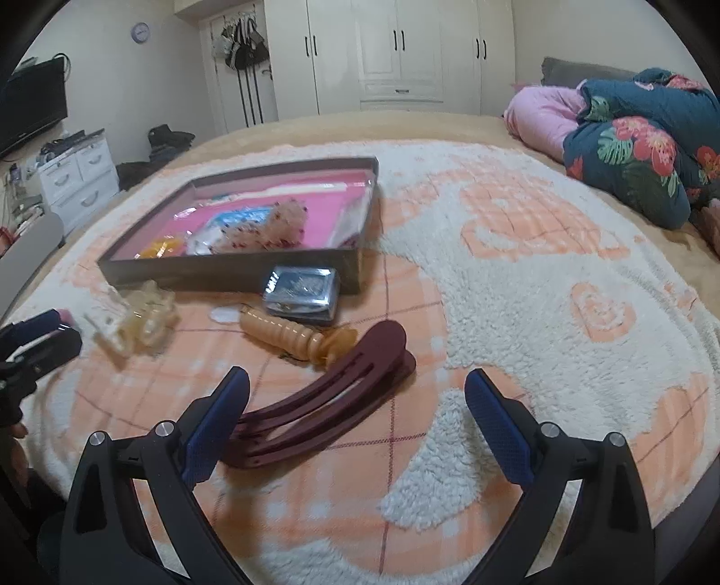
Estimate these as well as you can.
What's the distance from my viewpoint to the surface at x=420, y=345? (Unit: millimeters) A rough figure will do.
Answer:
approximately 152 millimetres
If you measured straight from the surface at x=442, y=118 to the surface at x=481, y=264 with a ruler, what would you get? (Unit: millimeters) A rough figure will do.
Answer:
approximately 1250 millimetres
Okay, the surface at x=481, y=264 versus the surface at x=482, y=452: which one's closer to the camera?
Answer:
the surface at x=482, y=452
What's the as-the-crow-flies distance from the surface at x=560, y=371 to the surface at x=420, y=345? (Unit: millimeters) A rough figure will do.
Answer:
approximately 88 millimetres
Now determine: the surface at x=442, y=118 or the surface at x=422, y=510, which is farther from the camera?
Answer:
the surface at x=442, y=118
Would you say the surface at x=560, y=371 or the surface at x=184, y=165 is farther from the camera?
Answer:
the surface at x=184, y=165
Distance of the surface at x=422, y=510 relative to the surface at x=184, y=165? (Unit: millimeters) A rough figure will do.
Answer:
approximately 973 millimetres
